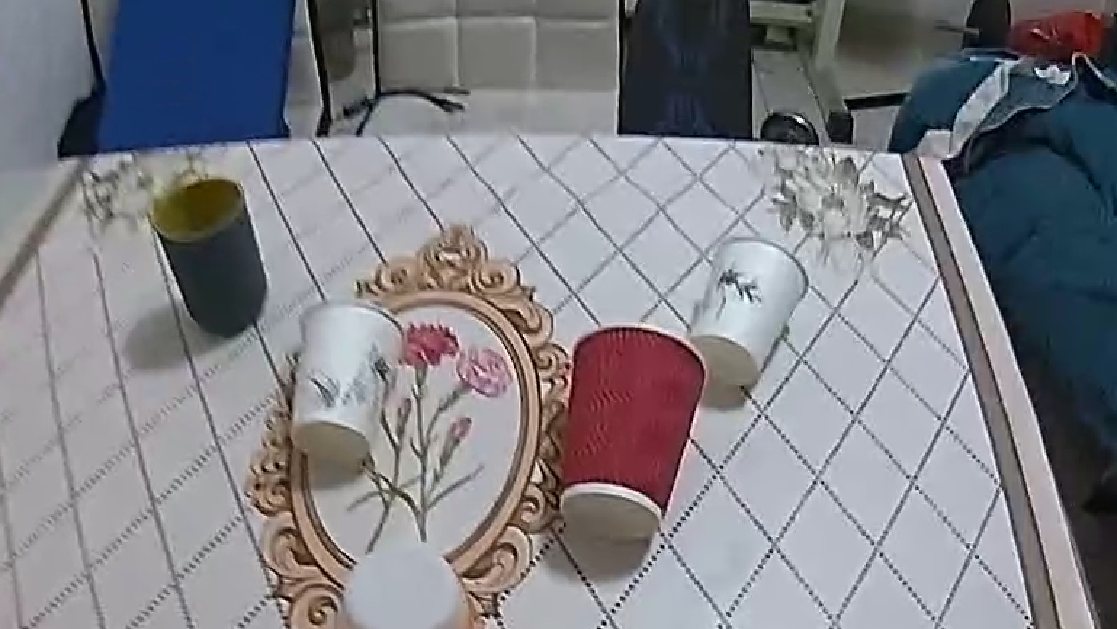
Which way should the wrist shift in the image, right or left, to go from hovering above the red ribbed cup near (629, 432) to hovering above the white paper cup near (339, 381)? Left
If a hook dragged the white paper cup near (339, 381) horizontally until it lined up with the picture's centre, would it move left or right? Right
